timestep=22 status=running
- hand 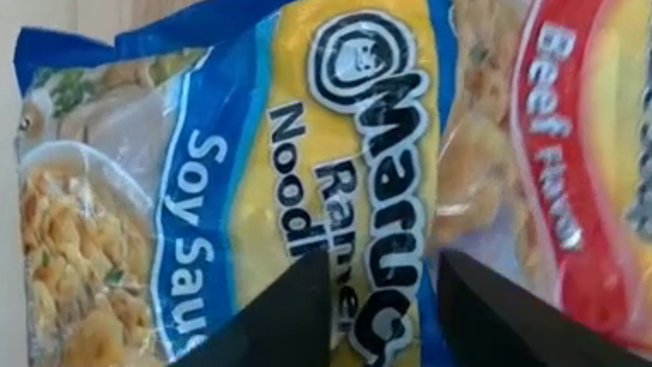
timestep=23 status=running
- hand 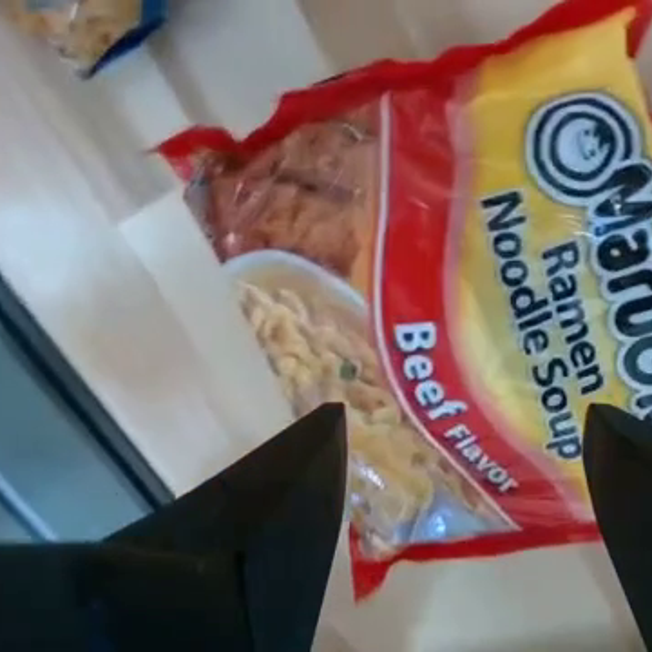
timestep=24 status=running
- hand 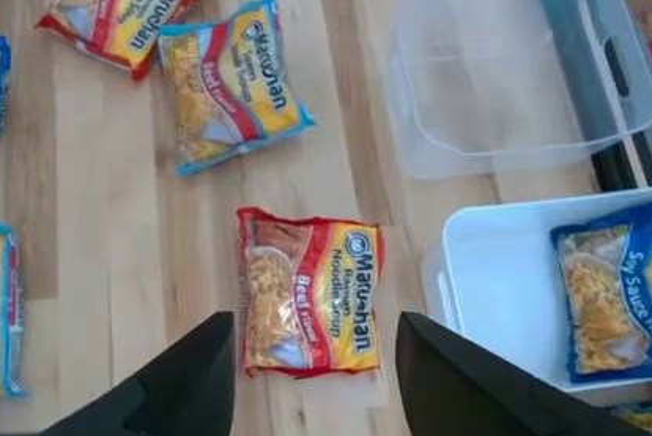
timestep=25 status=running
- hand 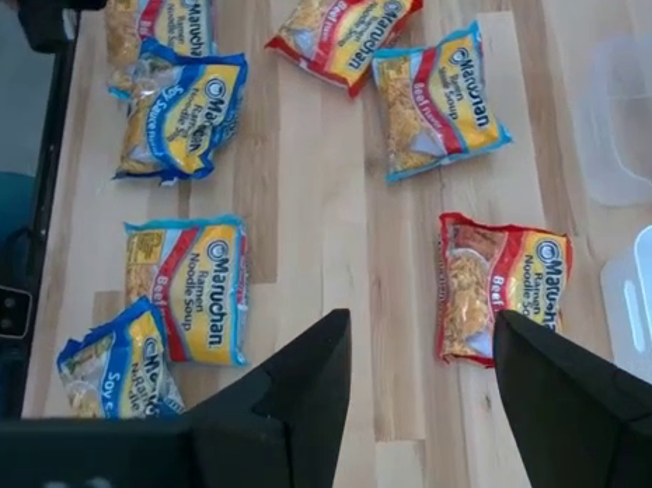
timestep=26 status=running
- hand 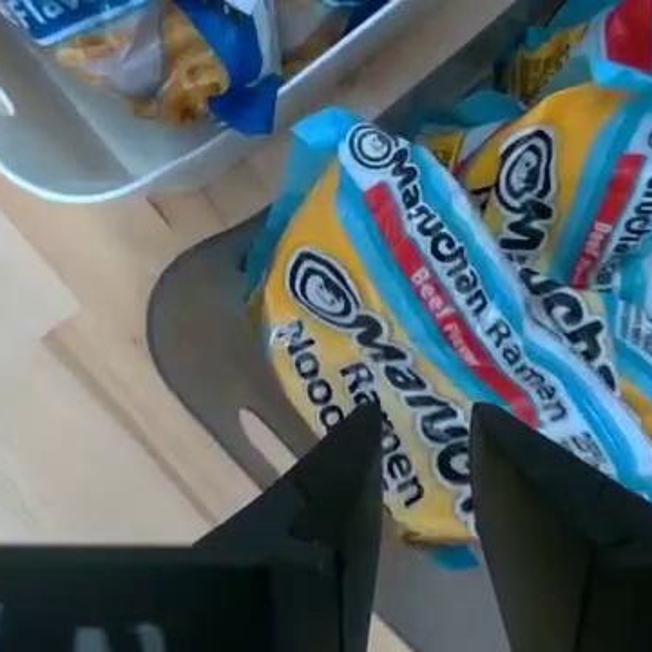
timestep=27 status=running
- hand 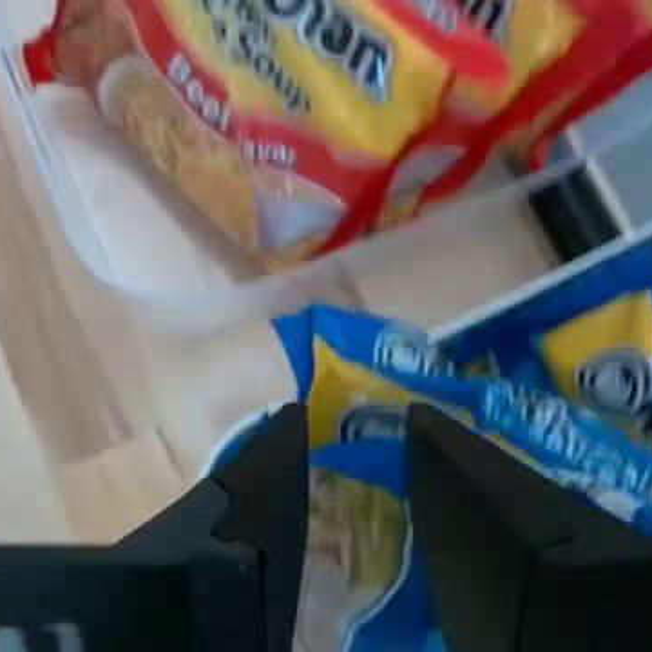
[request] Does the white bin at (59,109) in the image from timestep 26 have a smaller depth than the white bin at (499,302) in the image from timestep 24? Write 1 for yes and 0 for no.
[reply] 1
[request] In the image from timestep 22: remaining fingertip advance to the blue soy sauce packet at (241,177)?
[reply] 1cm
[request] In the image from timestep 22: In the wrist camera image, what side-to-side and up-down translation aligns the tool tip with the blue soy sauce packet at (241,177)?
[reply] 3cm to the left, 2cm up
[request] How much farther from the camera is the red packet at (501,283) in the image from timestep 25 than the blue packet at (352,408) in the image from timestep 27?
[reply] 27cm
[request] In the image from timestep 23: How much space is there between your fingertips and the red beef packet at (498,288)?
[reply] 3cm
